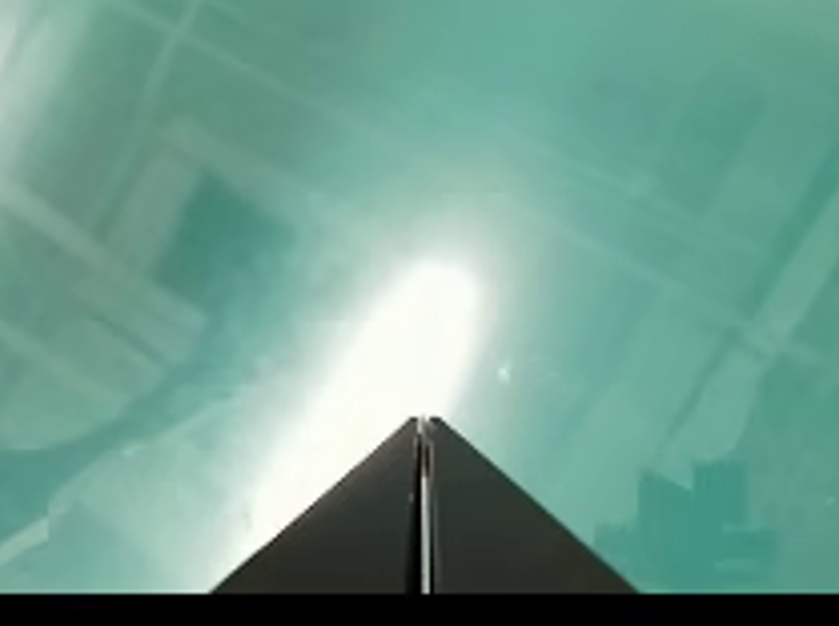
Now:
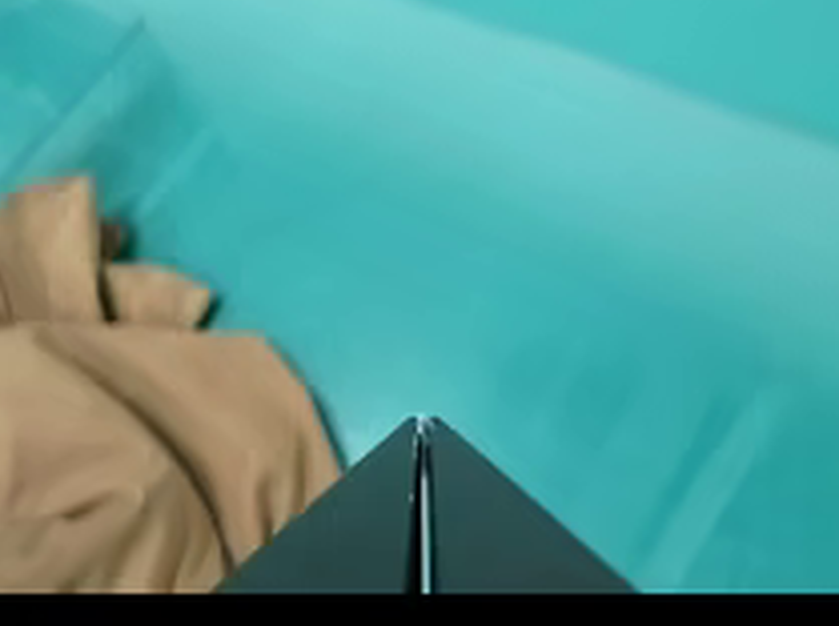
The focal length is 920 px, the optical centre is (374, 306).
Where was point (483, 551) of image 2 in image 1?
on the gripper
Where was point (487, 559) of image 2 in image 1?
on the gripper
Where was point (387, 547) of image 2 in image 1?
on the gripper
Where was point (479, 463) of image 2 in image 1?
on the gripper
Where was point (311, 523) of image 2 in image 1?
on the gripper
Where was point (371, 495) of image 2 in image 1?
on the gripper
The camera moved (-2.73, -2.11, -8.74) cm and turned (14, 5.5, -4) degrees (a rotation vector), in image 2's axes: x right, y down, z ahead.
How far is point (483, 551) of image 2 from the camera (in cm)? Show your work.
Match in image 1: it moves with the camera, so can't triangulate
Depth by eye ≈ 11.2 cm
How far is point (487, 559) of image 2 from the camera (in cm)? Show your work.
Match in image 1: it moves with the camera, so can't triangulate
Depth by eye ≈ 11.0 cm
